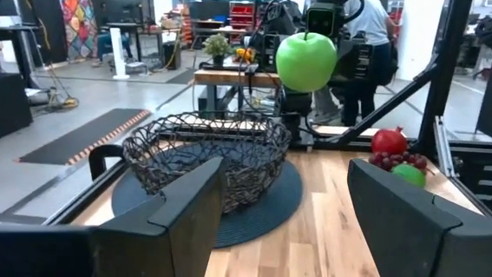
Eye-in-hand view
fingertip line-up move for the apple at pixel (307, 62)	Right 4.0cm / up 0.6cm.
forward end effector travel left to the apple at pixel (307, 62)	25.8cm.
